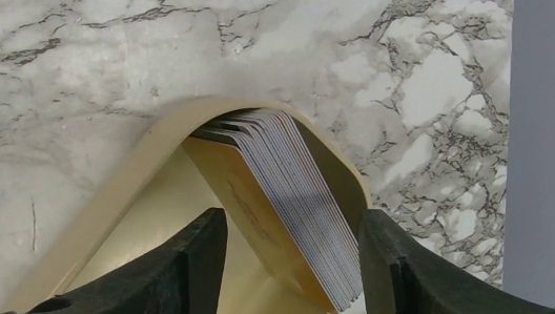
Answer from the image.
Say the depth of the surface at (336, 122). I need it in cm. 23.0 centimeters.
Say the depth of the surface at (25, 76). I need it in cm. 16.6 centimeters.
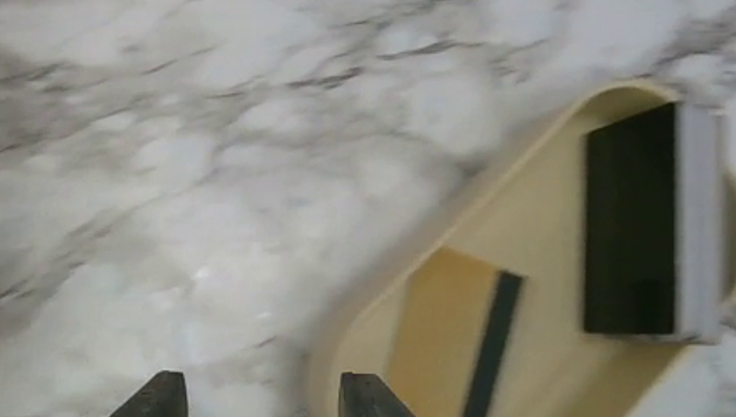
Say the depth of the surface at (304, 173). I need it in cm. 29.8 centimeters.
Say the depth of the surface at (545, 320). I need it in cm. 31.9 centimeters.
